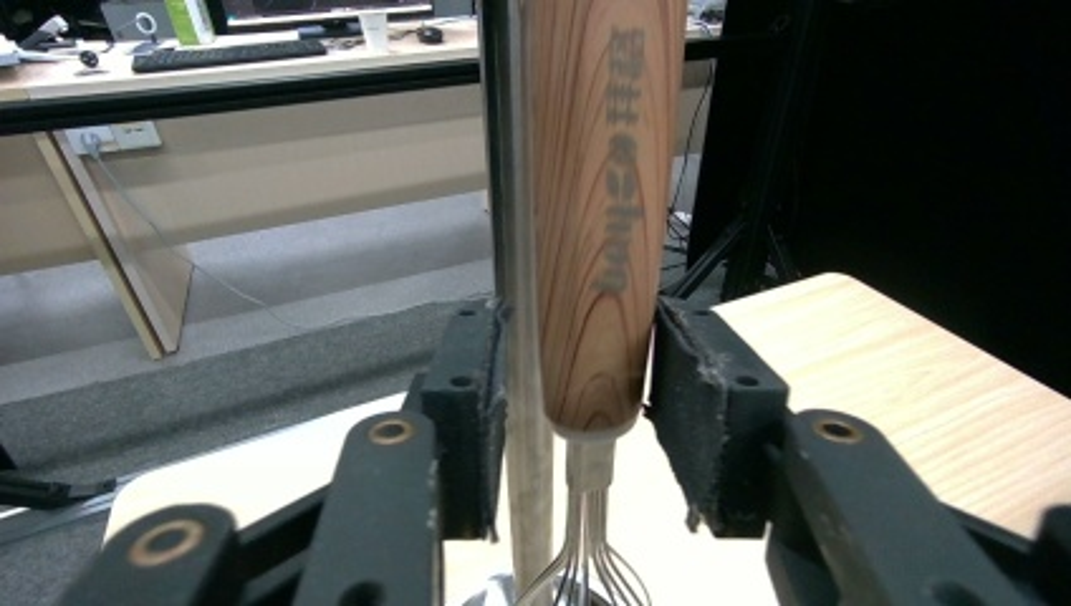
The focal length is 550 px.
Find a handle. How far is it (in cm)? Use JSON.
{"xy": [604, 44], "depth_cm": 7.9}
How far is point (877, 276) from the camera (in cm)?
127.9
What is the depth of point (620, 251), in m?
0.091
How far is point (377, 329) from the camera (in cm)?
162.6
